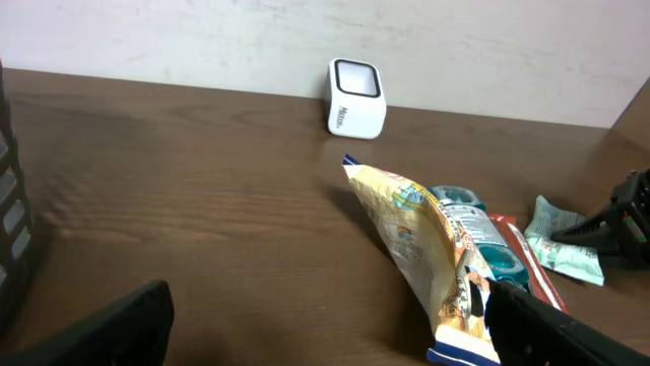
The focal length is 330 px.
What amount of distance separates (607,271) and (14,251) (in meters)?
0.564

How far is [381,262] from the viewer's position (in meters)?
0.327

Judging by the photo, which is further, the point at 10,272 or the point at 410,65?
the point at 410,65

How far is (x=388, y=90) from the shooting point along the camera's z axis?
25.68 inches

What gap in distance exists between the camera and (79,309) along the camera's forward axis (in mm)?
231

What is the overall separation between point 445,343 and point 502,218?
0.260m

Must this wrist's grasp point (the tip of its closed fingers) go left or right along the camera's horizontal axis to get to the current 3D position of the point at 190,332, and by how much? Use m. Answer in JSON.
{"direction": "left", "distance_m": 0.097}

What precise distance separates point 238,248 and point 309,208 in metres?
0.095

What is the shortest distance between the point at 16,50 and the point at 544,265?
2.455 ft

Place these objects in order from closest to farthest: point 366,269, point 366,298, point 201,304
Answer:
point 201,304 → point 366,298 → point 366,269

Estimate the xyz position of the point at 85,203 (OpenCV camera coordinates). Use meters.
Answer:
(-0.227, 0.019, 0.307)

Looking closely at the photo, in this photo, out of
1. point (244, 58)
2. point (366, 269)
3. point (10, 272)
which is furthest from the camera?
point (244, 58)

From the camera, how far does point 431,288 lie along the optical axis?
244 millimetres

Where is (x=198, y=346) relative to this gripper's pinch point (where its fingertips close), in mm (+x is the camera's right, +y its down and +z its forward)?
(-89, 79, 133)

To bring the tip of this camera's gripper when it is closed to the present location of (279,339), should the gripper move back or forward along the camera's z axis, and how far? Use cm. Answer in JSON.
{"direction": "forward", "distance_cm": 14.9}

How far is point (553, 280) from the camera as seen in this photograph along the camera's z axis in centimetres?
35.8

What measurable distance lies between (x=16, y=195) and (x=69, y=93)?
13.53 inches

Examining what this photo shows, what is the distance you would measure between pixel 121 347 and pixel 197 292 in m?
0.200

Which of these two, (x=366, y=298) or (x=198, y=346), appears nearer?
(x=198, y=346)

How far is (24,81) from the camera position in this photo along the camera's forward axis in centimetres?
45.6

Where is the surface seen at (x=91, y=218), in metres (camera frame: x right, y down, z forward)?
(-0.213, 0.031, 0.295)

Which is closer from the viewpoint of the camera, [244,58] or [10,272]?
[10,272]

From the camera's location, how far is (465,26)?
0.611 metres

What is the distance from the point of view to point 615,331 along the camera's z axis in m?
0.318

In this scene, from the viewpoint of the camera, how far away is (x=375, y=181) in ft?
0.995

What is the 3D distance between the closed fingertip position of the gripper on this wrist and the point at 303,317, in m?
0.183

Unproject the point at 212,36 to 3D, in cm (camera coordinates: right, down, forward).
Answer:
(-18.1, -23.4, 51.8)
